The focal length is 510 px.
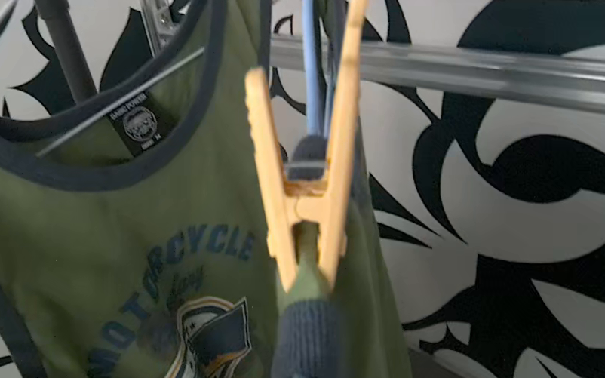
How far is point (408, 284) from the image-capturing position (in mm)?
750

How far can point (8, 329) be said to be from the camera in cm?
30.3

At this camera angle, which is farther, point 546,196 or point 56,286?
point 546,196

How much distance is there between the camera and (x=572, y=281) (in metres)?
0.599

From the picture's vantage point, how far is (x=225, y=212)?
46.2 centimetres

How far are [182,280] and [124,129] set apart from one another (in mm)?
145

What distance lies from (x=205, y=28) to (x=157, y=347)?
0.798ft

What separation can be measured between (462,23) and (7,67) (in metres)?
0.538

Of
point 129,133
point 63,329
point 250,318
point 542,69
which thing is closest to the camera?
point 63,329

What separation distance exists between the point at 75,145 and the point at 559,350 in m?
0.573

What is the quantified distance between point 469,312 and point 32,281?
0.555 meters

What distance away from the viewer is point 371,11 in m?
0.564

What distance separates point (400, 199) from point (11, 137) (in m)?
0.492

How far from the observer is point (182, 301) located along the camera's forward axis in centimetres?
45.8

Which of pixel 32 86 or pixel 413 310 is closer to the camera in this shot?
pixel 32 86

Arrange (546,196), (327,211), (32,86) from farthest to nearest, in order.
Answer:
(32,86) → (546,196) → (327,211)

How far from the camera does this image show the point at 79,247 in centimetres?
33.3

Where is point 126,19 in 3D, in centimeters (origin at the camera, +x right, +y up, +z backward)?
(-26.7, 23.8, -71.8)

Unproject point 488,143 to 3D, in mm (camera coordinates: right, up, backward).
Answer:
(180, 45, -573)

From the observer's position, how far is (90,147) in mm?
349

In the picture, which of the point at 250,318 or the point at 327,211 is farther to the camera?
the point at 250,318

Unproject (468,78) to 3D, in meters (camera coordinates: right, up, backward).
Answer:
(0.146, 0.097, -0.515)

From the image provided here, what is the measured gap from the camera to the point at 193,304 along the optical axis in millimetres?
470
